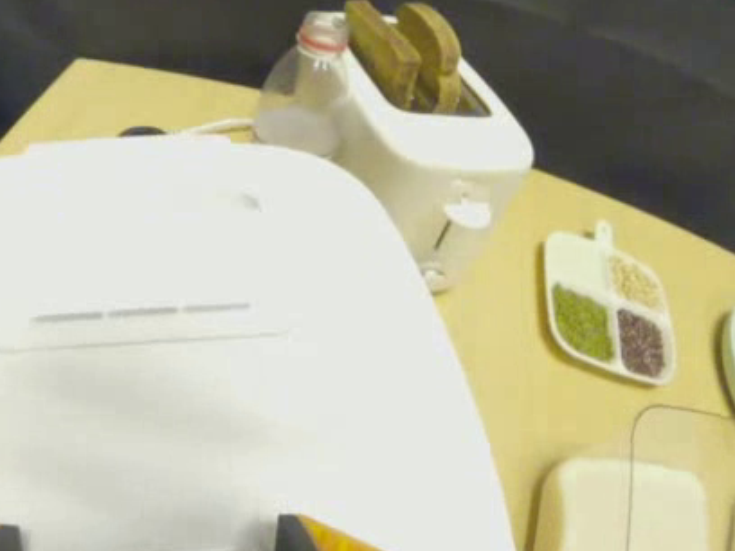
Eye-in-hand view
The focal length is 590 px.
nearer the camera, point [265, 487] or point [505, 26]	point [265, 487]
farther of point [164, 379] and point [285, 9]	point [285, 9]
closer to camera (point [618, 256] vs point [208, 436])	point [208, 436]
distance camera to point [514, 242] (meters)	0.633
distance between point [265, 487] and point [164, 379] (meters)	0.054
